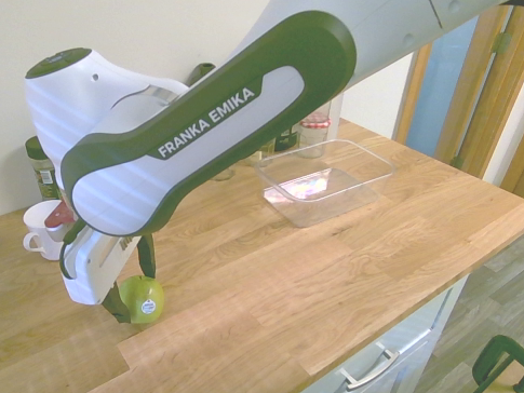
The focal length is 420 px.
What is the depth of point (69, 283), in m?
0.480
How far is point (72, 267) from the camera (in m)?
0.464
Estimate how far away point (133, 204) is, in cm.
33.8
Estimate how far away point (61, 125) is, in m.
0.409
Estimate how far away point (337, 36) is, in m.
0.264
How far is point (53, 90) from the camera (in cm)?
39.1
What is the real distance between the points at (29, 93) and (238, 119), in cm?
22.8
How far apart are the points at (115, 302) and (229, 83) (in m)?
0.370
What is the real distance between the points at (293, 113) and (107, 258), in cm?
30.6
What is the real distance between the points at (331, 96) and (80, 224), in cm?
30.4
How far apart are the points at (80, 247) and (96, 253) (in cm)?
2.2
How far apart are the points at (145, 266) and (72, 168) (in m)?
0.328
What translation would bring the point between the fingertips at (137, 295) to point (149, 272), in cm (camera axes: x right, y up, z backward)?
1.4, 3.1, -2.3
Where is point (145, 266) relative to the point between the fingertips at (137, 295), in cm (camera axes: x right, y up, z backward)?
0.9, 4.2, -1.6
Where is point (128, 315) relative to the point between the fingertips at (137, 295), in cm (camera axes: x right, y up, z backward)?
-0.5, -2.1, 4.6
